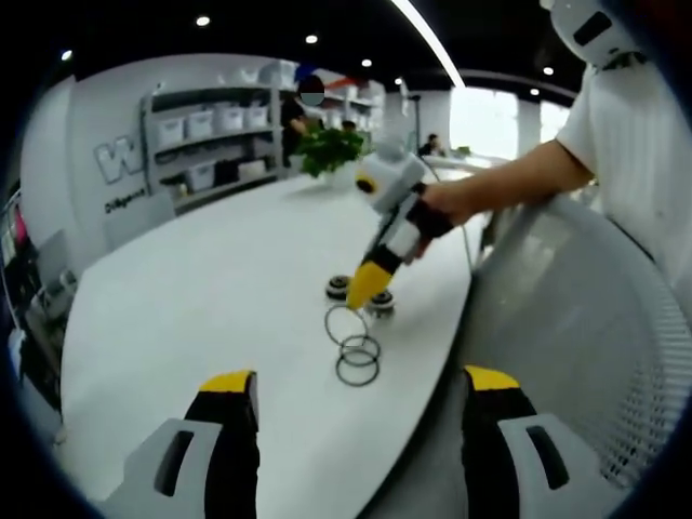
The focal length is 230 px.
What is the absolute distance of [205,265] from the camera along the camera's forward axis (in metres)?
0.43

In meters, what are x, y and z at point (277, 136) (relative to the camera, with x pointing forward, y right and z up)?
(2.162, -0.843, 1.428)

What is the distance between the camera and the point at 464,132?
403.4cm

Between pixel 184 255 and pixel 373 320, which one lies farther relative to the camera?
pixel 184 255

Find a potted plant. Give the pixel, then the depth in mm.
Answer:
(330,150), 827 mm

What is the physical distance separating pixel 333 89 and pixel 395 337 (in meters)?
4.08

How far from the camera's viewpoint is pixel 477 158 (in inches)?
161.65

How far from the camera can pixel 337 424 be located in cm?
16.9

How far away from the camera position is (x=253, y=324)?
280 mm

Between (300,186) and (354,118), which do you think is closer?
(300,186)

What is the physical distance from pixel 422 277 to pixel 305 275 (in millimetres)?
194

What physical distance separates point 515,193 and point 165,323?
0.55m

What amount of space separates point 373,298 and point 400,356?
0.08 metres

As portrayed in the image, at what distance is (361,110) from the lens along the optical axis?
3.59 m

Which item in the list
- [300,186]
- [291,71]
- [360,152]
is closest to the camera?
[360,152]

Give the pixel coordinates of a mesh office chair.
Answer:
(574,313)

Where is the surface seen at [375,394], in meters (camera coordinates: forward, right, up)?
(0.196, 0.021, -0.123)

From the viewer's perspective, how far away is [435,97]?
4.01 meters

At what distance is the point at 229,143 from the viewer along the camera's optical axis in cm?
224.3
